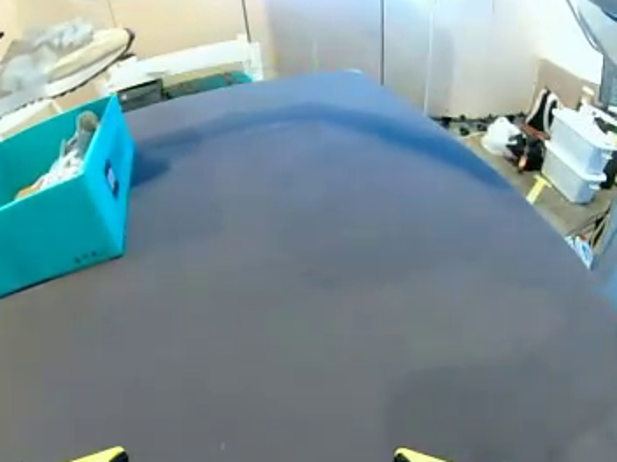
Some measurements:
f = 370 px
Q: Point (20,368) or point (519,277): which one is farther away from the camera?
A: point (519,277)
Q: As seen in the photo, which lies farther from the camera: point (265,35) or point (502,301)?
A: point (265,35)
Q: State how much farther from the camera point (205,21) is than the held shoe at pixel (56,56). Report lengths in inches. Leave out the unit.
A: 62.1
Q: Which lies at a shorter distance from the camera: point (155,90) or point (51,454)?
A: point (51,454)
